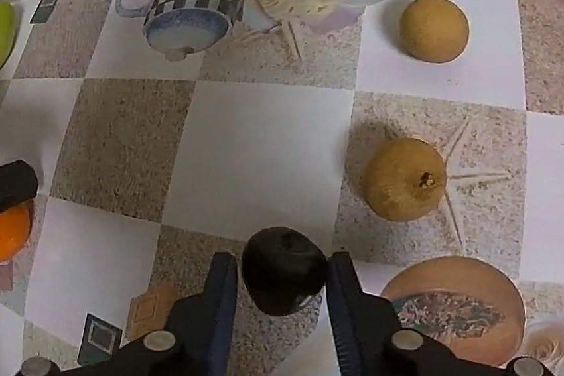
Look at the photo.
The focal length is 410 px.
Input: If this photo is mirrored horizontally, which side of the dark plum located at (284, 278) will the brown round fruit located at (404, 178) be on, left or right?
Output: left
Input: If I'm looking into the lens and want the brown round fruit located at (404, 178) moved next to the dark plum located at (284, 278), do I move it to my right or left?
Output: right
